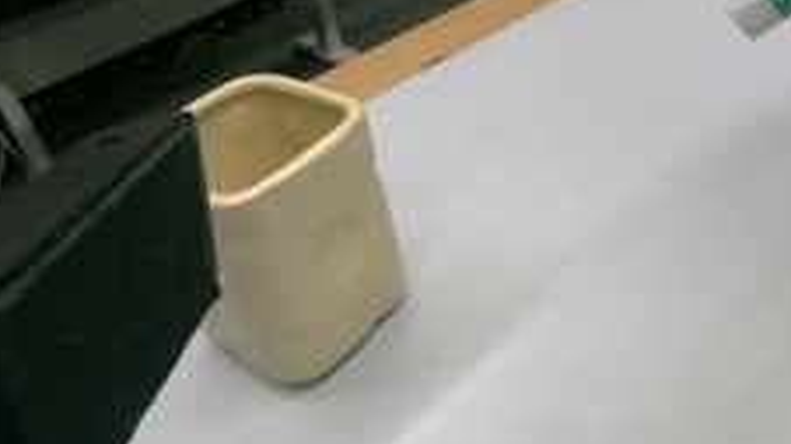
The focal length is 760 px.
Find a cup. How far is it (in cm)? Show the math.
Pixel: (313, 277)
Edge pixels: (286, 79), (311, 379)
Span in pixels = √((311 - 286)² + (379 - 79)²) = 301 px
Physical span ≈ 13.1 cm
Depth = focal length · physical span / span in pixels = 760 · 13.1 / 301 = 33.1 cm
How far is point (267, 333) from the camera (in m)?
0.310
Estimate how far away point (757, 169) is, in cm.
41.8
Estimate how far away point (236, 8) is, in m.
2.302
